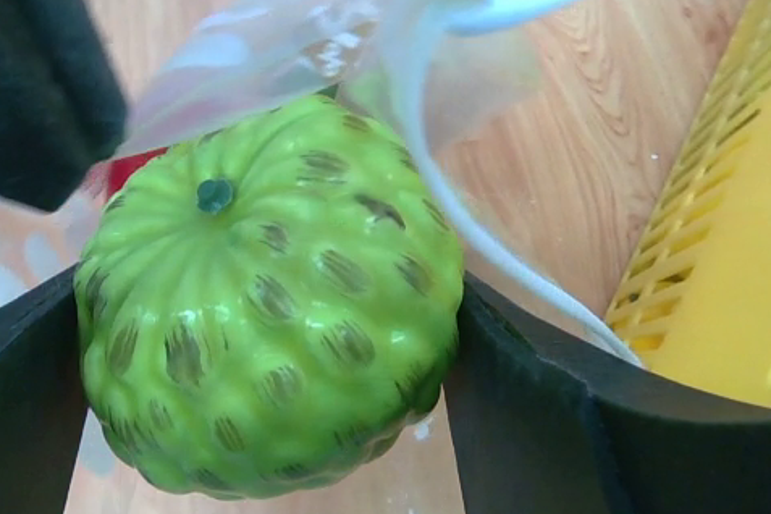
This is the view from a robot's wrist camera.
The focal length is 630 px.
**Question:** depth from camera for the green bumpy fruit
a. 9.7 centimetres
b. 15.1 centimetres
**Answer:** a.

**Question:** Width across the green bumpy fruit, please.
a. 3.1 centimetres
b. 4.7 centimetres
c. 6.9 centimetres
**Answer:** c.

